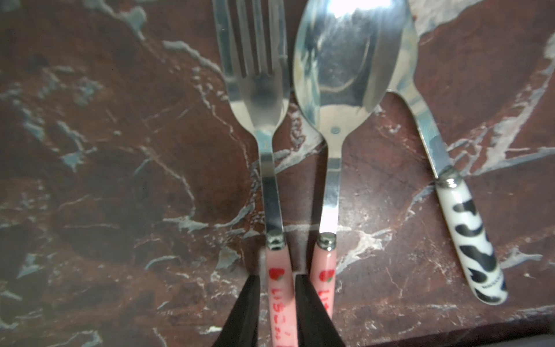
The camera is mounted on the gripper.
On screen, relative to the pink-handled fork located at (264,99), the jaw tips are lower.
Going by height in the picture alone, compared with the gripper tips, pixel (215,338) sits lower.
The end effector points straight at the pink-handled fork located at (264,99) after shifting 0.5 centimeters to the left and 7.8 centimeters up.
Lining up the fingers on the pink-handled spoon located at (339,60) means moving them 2.1 centimeters to the right and 9.0 centimeters up.
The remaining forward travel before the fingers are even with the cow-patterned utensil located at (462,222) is 0.6 centimeters.
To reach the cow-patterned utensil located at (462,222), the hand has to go right.
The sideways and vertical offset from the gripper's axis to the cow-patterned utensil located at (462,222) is 8.4 centimeters to the right and 3.0 centimeters up.
